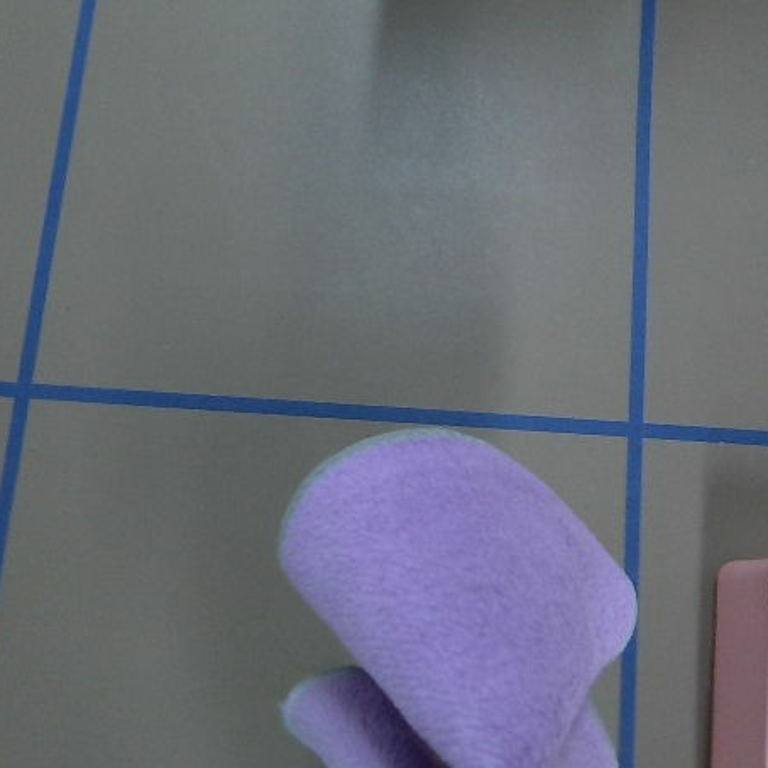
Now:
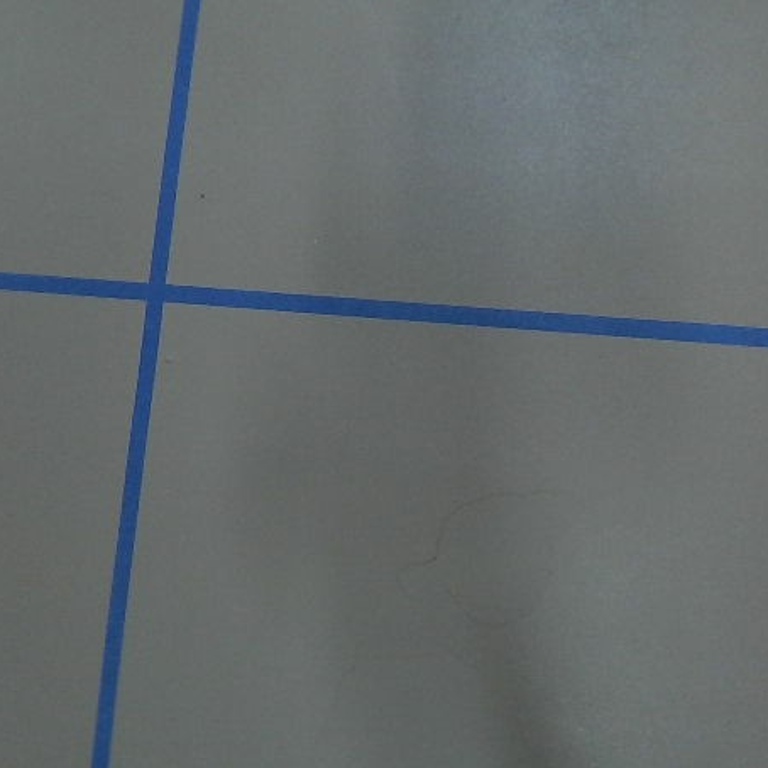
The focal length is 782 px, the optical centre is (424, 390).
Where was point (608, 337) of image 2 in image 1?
[408, 424]
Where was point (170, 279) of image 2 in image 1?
[36, 380]
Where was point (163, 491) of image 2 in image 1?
[25, 565]
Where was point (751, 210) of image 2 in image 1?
[517, 324]
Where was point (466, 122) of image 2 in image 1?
[293, 252]
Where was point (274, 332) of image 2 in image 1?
[129, 423]
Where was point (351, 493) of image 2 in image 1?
[194, 560]
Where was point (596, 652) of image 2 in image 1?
hidden
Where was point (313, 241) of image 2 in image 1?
[165, 346]
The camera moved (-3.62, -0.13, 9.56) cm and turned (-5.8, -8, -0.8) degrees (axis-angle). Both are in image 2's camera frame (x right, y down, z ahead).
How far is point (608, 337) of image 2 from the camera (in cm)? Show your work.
Same point in image 1: (408, 424)
Lens distortion: small
Without the rotation = (408, 424) rotated by (5.8, 8, 0.8) degrees = (518, 345)
Disparity in x = 518 - 608 = -90 px
Pixels from centre = 518 - 424 = 94 px
Depth = (focal length * move right - pixels from centre * move ahead) / disparity = (782 * (-3.62) - 94 * 9.56) / (-90) = (-2830.84 - 898.64) / (-90) = -3729.48 / (-90) = 41.4 cm
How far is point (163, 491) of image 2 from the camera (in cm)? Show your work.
Same point in image 1: (25, 565)
Lens distortion: small
Without the rotation = (25, 565) rotated by (5.8, 8, 0.8) degrees = (158, 471)
Disparity in y = 471 - 491 = -20 px
Pixels from centre = 471 - 390 = 81 px
Depth = (focal length * move down - pixels from centre * move ahead) / disparity = (782 * (-0.13) - 81 * 9.56) / (-20) = (-101.66 - 774.36) / (-20) = -876.02 / (-20) = 43.8 cm
